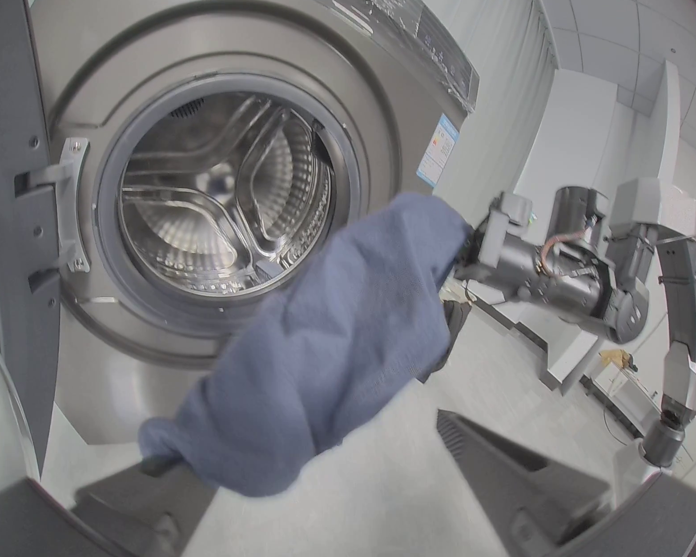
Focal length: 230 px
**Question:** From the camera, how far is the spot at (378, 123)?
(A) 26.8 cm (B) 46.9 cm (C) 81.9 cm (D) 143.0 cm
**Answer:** A

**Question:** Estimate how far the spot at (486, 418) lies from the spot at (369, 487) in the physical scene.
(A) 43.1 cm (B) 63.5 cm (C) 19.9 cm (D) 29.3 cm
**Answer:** B

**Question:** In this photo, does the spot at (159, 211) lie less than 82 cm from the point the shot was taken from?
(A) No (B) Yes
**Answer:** B

